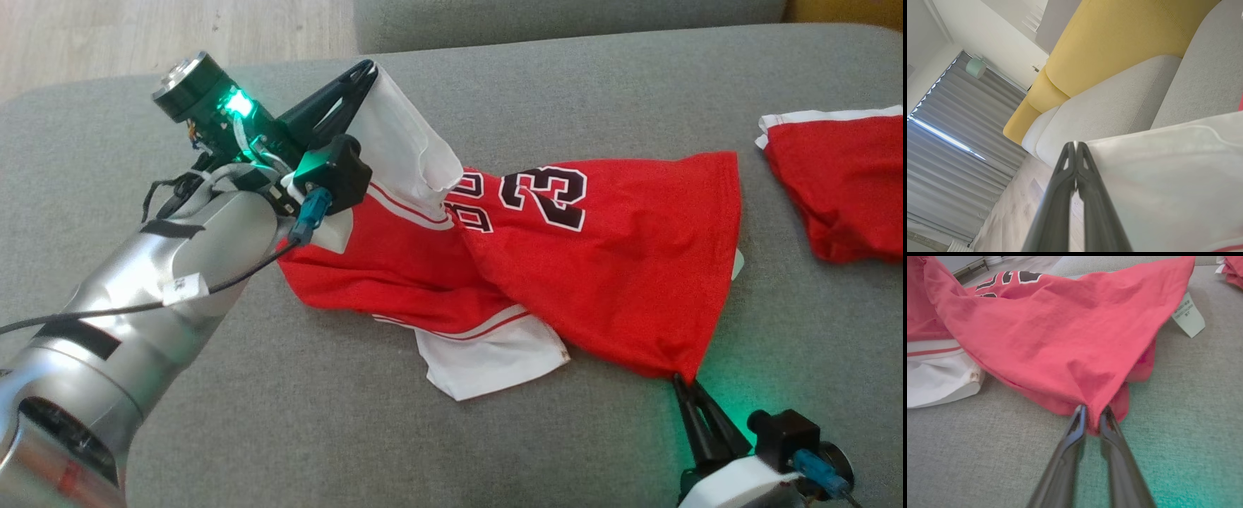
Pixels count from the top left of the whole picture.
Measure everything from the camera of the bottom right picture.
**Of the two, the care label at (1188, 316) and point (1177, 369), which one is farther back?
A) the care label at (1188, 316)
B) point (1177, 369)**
A) the care label at (1188, 316)

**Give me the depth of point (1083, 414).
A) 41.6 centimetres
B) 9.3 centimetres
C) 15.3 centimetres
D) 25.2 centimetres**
B) 9.3 centimetres

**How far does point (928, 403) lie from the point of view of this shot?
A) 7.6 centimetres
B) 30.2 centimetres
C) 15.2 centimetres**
C) 15.2 centimetres

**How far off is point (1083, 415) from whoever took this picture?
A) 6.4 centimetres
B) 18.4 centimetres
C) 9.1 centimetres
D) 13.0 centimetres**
C) 9.1 centimetres

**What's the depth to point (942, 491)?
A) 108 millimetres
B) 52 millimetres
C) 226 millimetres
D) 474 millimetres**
A) 108 millimetres

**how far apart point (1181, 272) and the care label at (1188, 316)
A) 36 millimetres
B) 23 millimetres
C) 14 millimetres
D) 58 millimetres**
A) 36 millimetres

